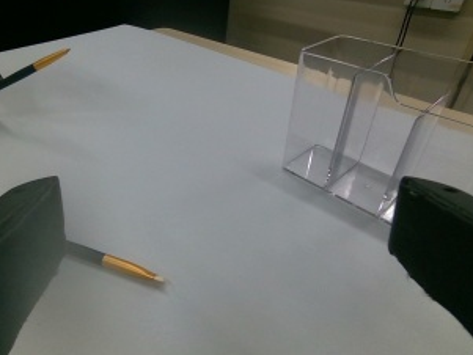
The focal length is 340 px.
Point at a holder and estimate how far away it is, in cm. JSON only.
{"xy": [404, 112], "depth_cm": 19.7}
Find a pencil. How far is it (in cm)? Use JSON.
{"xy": [101, 258], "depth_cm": 21.0}
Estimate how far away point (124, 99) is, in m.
0.41
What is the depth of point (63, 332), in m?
0.18
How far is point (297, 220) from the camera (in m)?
0.24
